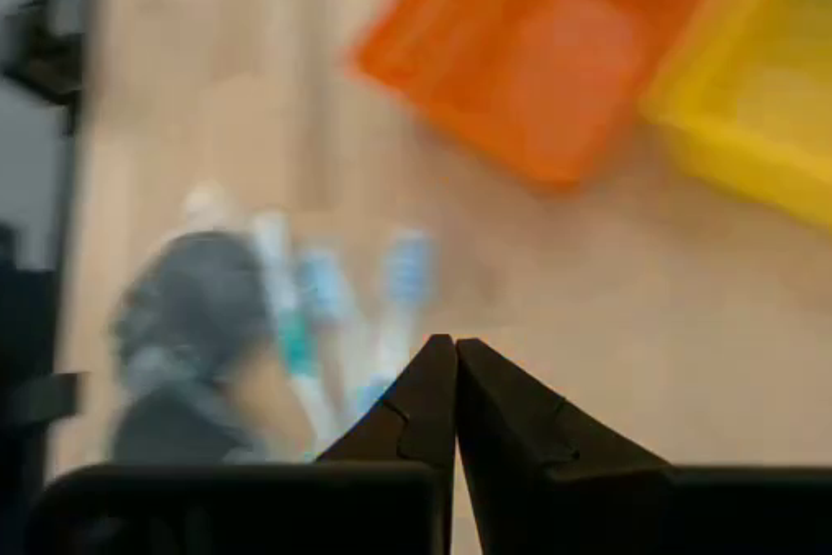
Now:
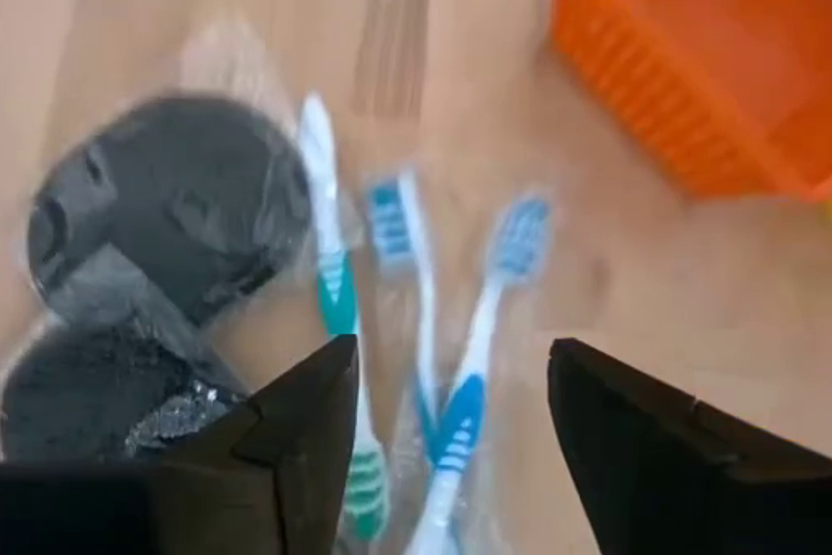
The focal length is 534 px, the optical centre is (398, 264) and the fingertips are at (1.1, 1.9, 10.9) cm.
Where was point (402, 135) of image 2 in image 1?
[329, 216]
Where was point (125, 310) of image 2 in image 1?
[167, 385]
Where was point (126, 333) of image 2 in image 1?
[169, 400]
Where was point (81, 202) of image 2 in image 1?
[140, 323]
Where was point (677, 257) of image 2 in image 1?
[549, 248]
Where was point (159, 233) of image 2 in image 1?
[186, 326]
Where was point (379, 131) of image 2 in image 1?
[313, 218]
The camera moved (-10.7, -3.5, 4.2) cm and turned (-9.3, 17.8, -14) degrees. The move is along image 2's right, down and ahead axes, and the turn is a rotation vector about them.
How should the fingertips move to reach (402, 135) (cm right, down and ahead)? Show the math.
Same point in image 1: (329, 216)
Lens distortion: small
Corrected for the turn = (329, 216) rotated by (9.3, -17.8, 14) degrees = (171, 78)
Parallax in x = 171 − 402 = -231 px
Pixels from centre = 171 − 398 = -227 px
Depth = (focal length × move right − pixels from centre × move ahead) ÷ parallax = (534 × (-10.7) − (-227) × 4.2) ÷ (-231) = (-5713.8 − (-953.4)) ÷ (-231) = -4760.4 ÷ (-231) = 20.6 cm
Right of the camera = (x − centre x) × depth ÷ focal length = (402 − 398) × 20.6 ÷ 534 = 0.2 cm
Down from the camera = (y − centre y) × depth ÷ focal length = (135 − 264) × 20.6 ÷ 534 = -5.0 cm
Offset = (right, down, depth) − fingertips = (0.2, -5.0, 20.6) − (1.1, 1.9, 10.9) = (-0.9, -6.9, 9.7) cm
Between the fingers? no
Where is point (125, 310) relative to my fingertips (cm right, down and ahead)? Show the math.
Same point in image 1: (167, 385)
Lens distortion: small
Corrected for the turn = (167, 385) rotated by (9.3, -17.8, 14) degrees = (-80, 219)
Parallax in x = -80 − 125 = -205 px
Pixels from centre = -80 − 398 = -478 px
Depth = (focal length × move right − pixels from centre × move ahead) ÷ parallax = (534 × (-10.7) − (-478) × 4.2) ÷ (-205) = (-5713.8 − (-2007.6)) ÷ (-205) = -3706.2 ÷ (-205) = 18.1 cm
Right of the camera = (x − centre x) × depth ÷ focal length = (125 − 398) × 18.1 ÷ 534 = -9.3 cm
Down from the camera = (y − centre y) × depth ÷ focal length = (310 − 264) × 18.1 ÷ 534 = 1.6 cm
Offset = (right, down, depth) − fingertips = (-9.3, 1.6, 18.1) − (1.1, 1.9, 10.9) = (-10.4, -0.3, 7.2) cm
Between the fingers? no
